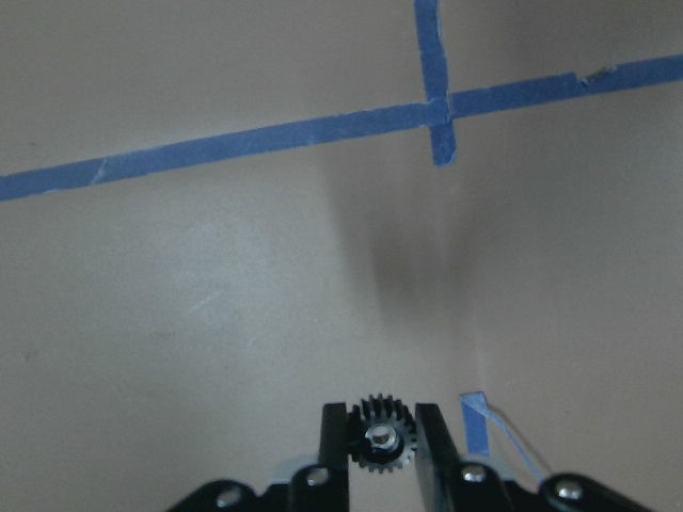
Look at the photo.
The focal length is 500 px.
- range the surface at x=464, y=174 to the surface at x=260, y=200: 8cm
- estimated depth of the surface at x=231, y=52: 19cm
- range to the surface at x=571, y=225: 21cm
